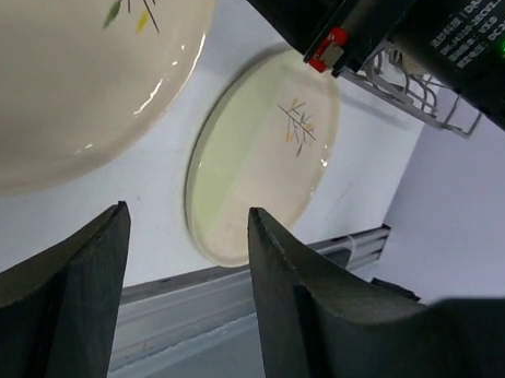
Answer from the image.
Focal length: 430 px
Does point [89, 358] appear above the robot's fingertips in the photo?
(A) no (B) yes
A

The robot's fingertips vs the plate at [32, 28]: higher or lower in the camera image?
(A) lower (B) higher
A

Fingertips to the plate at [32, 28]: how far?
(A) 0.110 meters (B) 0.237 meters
A

